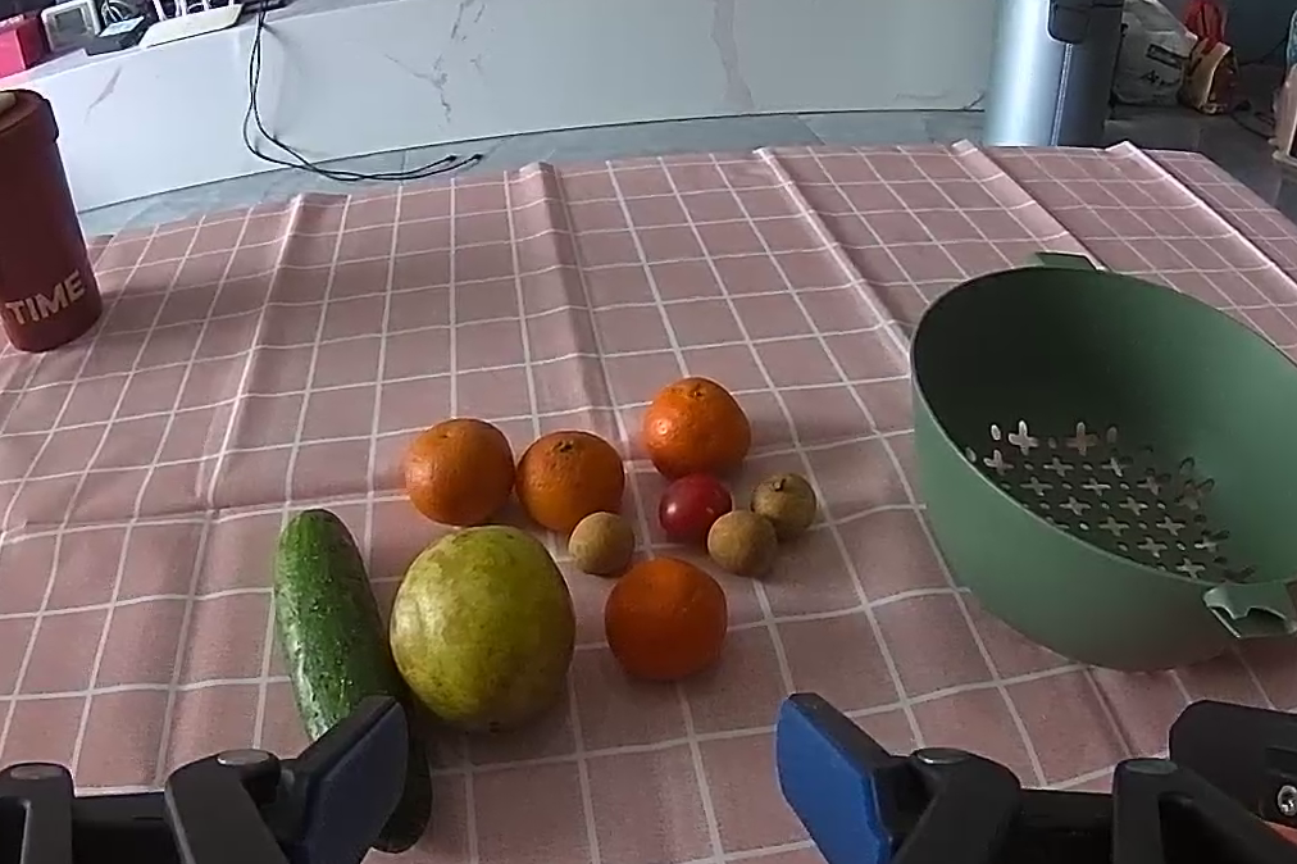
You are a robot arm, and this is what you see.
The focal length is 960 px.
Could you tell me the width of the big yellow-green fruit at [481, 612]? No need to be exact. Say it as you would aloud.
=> Six centimetres.
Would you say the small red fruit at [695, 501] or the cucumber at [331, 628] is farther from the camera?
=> The small red fruit.
